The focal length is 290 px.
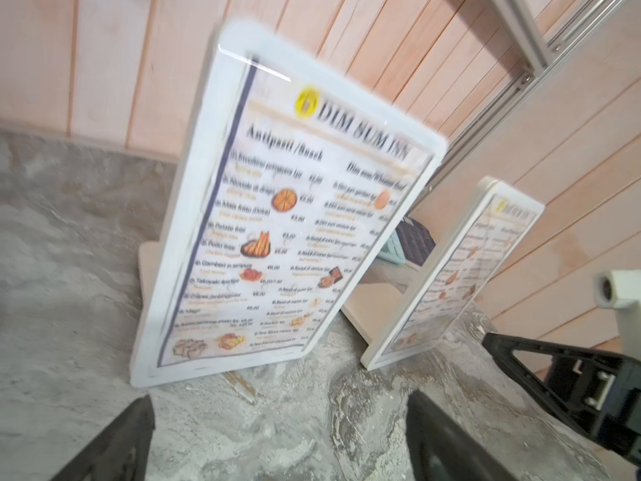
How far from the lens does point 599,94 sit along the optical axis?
0.62 metres

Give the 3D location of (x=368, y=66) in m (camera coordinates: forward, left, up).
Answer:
(0.480, -0.073, 0.262)

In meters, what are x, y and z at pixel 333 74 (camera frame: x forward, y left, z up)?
(0.131, -0.004, 0.069)

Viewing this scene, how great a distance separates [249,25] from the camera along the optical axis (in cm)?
10.3

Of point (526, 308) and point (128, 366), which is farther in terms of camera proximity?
point (526, 308)

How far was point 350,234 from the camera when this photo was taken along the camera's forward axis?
208 millimetres

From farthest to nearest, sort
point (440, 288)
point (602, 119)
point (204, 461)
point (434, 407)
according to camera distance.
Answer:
point (602, 119)
point (440, 288)
point (204, 461)
point (434, 407)

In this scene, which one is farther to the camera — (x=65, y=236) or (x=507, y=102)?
(x=507, y=102)

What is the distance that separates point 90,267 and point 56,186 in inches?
3.74

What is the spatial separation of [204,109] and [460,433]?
0.13 meters

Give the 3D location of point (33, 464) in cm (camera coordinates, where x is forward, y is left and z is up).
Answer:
(13.4, 15.8, -11.6)

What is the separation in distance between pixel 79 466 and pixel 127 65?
0.36m

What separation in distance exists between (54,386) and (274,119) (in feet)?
0.67

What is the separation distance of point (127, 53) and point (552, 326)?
837 mm

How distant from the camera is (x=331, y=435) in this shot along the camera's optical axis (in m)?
0.26

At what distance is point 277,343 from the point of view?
247mm

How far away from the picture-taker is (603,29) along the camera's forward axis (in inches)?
24.41

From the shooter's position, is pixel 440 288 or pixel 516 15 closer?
pixel 440 288

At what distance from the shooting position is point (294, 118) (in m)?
0.13

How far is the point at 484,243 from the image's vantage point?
0.32m

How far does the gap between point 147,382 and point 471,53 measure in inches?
27.41

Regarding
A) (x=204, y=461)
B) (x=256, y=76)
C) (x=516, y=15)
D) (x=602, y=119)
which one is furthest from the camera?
(x=602, y=119)

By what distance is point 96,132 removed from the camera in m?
0.31
